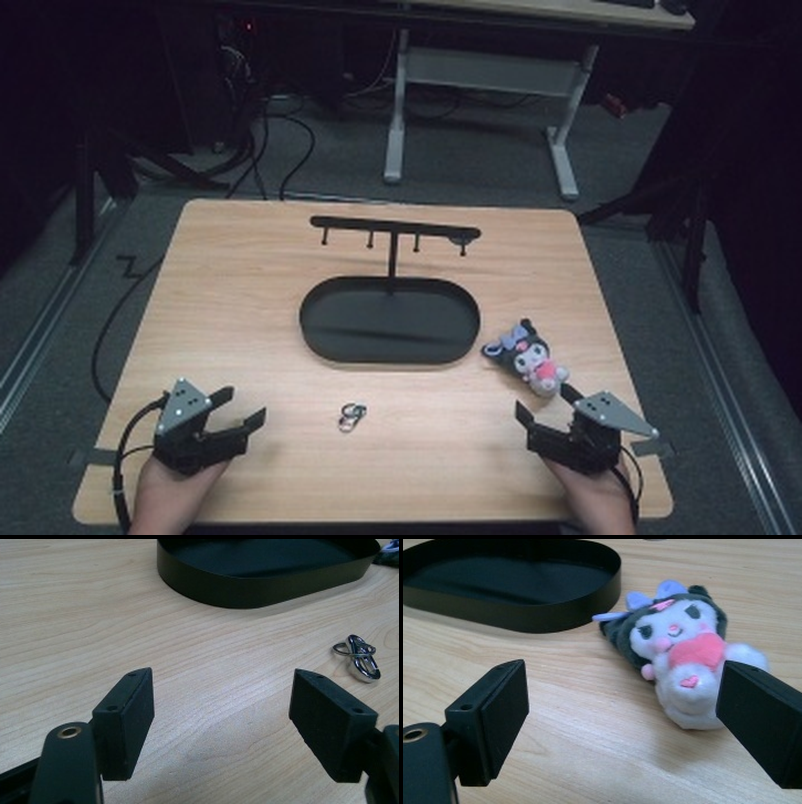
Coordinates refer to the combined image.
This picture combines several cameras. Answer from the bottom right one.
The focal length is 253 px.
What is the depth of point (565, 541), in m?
0.324
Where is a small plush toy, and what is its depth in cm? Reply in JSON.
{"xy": [679, 650], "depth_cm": 13.6}
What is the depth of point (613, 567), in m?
0.293
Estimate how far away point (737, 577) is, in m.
0.287
